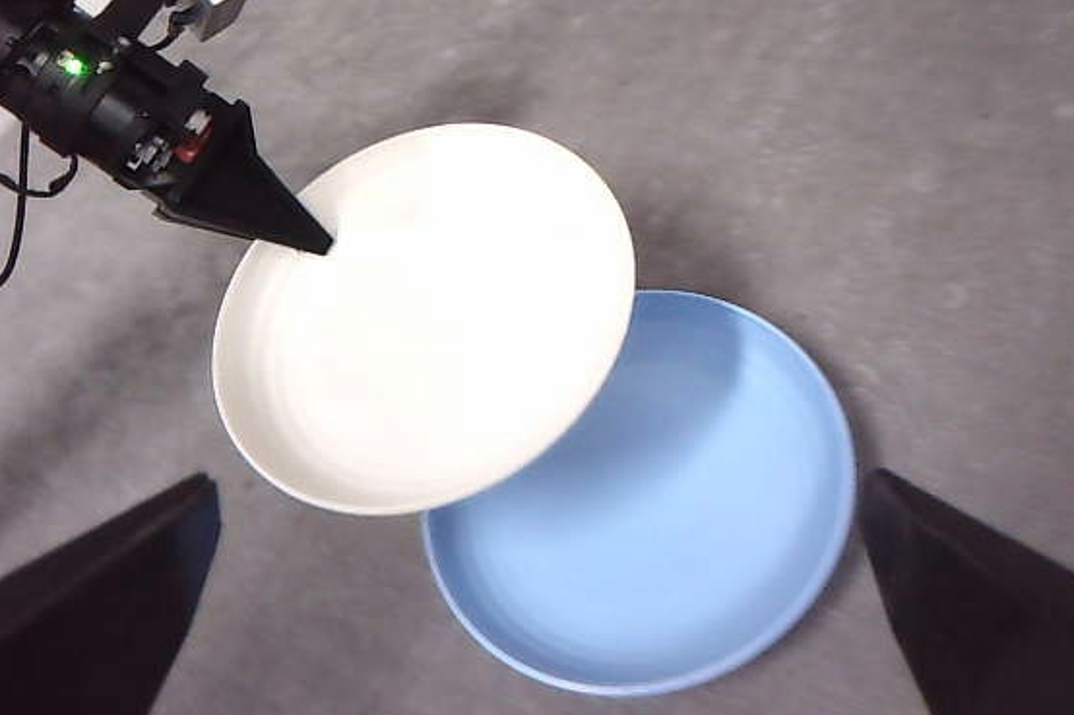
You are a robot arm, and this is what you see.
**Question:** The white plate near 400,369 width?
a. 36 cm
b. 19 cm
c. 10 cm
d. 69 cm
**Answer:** b

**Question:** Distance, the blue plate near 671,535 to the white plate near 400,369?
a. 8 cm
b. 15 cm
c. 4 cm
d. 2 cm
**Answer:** b

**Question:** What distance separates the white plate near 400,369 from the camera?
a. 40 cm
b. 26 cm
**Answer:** a

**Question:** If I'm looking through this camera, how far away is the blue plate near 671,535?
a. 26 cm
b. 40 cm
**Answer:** b

